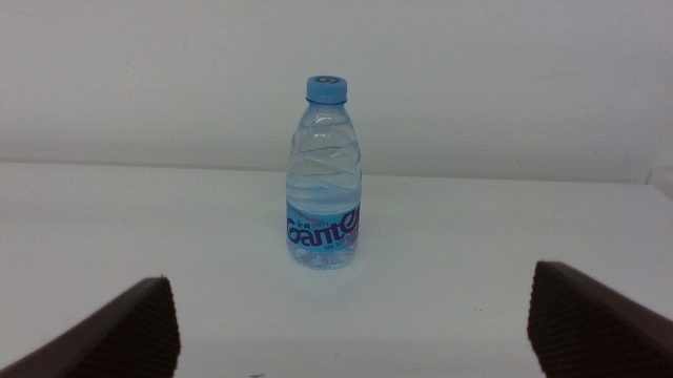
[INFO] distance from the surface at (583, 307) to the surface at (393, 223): 42.4 centimeters
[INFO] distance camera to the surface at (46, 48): 58.1 centimeters
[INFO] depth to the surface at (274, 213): 52.4 centimeters
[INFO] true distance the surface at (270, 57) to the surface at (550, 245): 39.1 centimeters
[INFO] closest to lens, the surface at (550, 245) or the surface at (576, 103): the surface at (550, 245)
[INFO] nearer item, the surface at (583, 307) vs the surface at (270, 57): the surface at (583, 307)
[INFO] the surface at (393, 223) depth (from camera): 51.9 centimeters
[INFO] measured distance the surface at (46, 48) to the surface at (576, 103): 67.5 centimeters
